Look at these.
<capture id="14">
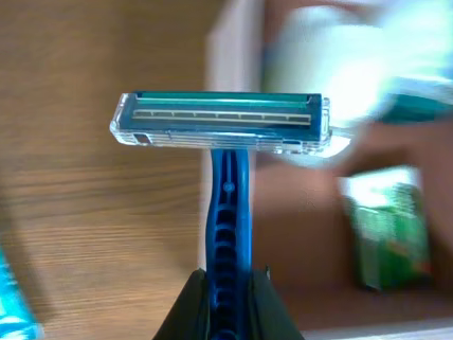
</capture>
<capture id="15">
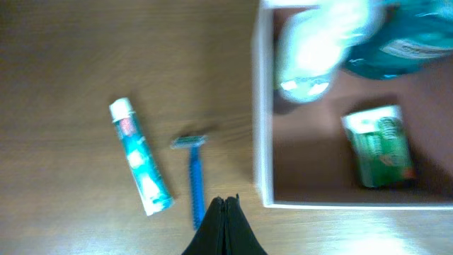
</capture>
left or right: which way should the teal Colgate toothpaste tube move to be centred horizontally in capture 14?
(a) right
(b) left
a
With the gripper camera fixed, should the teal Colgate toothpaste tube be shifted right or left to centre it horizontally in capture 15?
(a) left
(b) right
b
